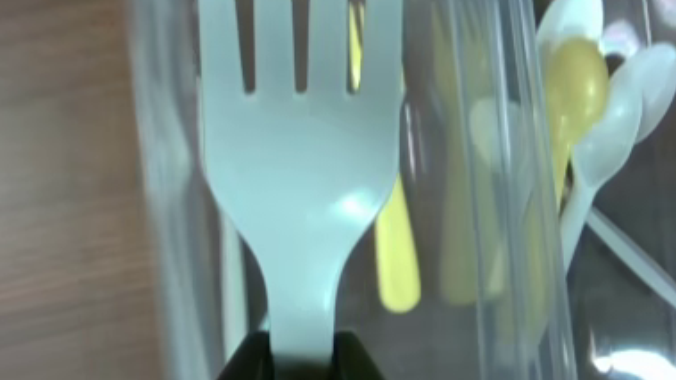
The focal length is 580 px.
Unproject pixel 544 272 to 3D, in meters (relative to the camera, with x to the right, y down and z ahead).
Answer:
(0.115, 0.045, 0.333)

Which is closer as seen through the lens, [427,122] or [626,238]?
[427,122]

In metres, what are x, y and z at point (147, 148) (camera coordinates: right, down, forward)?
(-0.099, -0.021, 0.295)

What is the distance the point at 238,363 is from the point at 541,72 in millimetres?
270

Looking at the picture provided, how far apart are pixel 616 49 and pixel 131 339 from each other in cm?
30.9

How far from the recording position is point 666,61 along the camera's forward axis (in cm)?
31.0

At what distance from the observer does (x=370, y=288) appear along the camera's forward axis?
1.043 feet

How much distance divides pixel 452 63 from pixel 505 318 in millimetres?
144

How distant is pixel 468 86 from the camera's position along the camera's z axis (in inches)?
12.43

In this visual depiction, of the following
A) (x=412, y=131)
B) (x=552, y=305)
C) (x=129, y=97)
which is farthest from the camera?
(x=552, y=305)

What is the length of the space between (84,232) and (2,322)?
0.06 metres

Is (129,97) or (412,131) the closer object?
(129,97)

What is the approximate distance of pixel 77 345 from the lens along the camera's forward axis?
0.30 metres

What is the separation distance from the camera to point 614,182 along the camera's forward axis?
335 mm

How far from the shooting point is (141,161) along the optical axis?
295 millimetres

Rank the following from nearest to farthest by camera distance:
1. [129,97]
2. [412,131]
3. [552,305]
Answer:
[129,97]
[412,131]
[552,305]

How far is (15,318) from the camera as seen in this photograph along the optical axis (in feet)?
0.96

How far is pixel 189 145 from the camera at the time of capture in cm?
29.8

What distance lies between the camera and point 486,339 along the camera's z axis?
0.33 meters

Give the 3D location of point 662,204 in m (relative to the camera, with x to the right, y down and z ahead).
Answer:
(0.185, 0.008, 0.340)

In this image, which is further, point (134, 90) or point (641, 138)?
point (641, 138)

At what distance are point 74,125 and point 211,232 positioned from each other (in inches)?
3.52

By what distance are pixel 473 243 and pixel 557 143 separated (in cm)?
7.0
